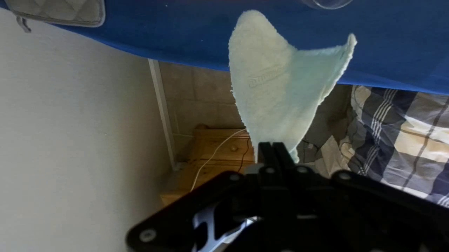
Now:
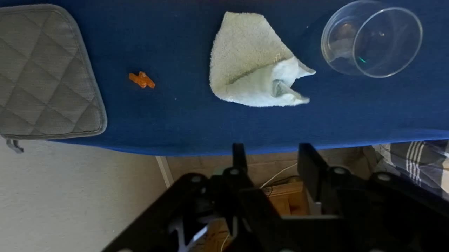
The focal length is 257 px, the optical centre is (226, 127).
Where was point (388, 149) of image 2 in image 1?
[361, 107]
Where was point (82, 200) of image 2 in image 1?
[79, 98]
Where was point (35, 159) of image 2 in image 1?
[40, 50]
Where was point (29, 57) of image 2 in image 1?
out of view
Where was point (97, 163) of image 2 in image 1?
[96, 70]
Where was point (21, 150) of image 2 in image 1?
[29, 30]
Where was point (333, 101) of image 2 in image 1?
[301, 34]
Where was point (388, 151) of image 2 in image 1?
[361, 109]
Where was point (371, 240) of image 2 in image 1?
on the gripper
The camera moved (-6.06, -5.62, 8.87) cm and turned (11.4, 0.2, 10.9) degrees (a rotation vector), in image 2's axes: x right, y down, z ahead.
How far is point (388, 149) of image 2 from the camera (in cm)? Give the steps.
Same point in image 1: (361, 107)
Lens distortion: small
Without the rotation = (361, 107) rotated by (-11.4, -0.2, -10.9) degrees = (358, 133)
Parallax in x = 358 - 388 = -30 px
Pixels from centre = 358 - 226 = 132 px
Depth = (focal length * move right - pixels from centre * move ahead) / parallax = (257 * (-6.06) - 132 * 8.87) / (-30) = (-1557.42 - 1170.84) / (-30) = -2728.26 / (-30) = 90.9 cm
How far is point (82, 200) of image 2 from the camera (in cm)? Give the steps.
Same point in image 1: (79, 98)
Lens distortion: small
Without the rotation = (79, 98) rotated by (-11.4, -0.2, -10.9) degrees = (79, 178)
Parallax in y = 178 - 200 = -22 px
Pixels from centre = 178 - 127 = 51 px
Depth = (focal length * move down - pixels from centre * move ahead) / parallax = (257 * (-5.62) - 51 * 8.87) / (-22) = (-1444.34 - 452.37) / (-22) = -1896.71 / (-22) = 86.2 cm
